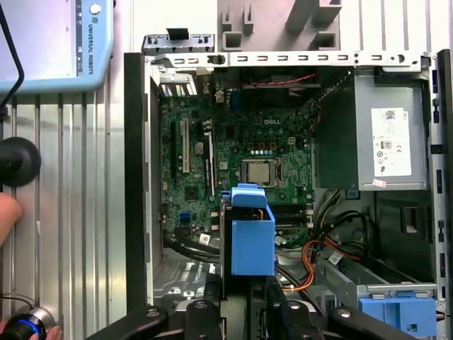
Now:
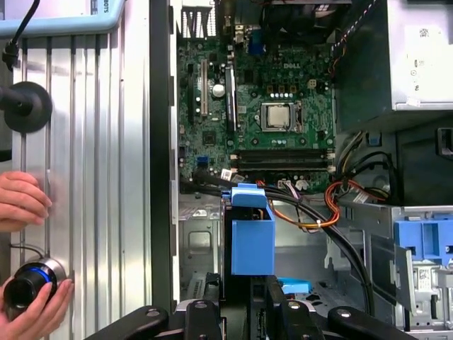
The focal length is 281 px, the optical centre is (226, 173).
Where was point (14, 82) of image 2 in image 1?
[4, 137]
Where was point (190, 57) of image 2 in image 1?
[173, 114]
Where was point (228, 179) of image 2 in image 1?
[207, 243]
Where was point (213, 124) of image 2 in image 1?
[195, 180]
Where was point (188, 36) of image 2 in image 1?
[171, 95]
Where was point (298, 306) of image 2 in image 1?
on the gripper
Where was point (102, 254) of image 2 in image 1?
[90, 301]
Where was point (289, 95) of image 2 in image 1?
[269, 152]
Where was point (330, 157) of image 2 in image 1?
[309, 214]
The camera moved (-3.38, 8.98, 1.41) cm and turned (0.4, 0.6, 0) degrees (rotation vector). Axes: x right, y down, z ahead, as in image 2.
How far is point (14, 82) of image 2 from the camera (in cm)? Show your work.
Same point in image 1: (4, 137)
Lens distortion: small
Corrected for the turn = (4, 137) rotated by (-0.4, -0.6, 0) degrees = (-1, 139)
Shift in y = 139 - 82 = 57 px
Pixels from centre = 139 - 173 = -34 px
Depth = (focal length * move down - pixels from centre * move ahead) / shift = (281 * 8.98 - (-34) * 1.41) / 57 = (2523.38 - (-47.94)) / 57 = 2571.32 / 57 = 45.1 cm
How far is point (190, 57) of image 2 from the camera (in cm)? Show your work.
Same point in image 1: (173, 114)
Lens distortion: small
Corrected for the turn = (173, 114) rotated by (-0.4, -0.6, 0) degrees = (170, 116)
Shift in y = 116 - 57 = 59 px
Pixels from centre = 116 - 173 = -57 px
Depth = (focal length * move down - pixels from centre * move ahead) / shift = (281 * 8.98 - (-57) * 1.41) / 59 = (2523.38 - (-80.37)) / 59 = 2603.75 / 59 = 44.1 cm
